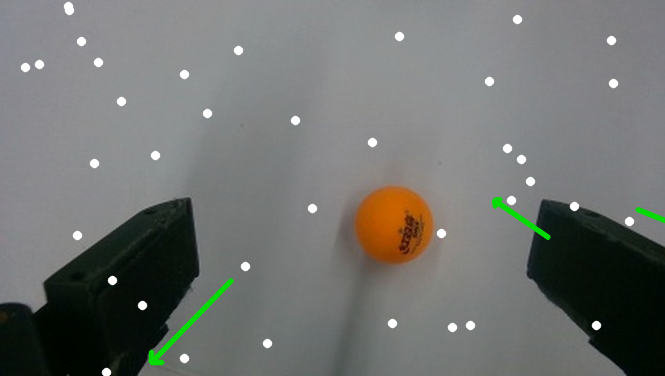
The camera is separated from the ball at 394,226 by 0.16 metres.
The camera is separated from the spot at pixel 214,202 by 0.22 metres.
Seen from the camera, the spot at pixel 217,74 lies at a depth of 0.24 metres.
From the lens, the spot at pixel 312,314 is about 0.20 metres away.
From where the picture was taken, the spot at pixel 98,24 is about 0.26 metres away.
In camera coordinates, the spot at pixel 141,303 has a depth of 0.06 metres.
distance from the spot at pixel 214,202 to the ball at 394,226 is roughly 0.12 metres
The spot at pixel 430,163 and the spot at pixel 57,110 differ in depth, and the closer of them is the spot at pixel 430,163.
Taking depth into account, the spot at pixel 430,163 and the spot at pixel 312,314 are 0.11 metres apart.
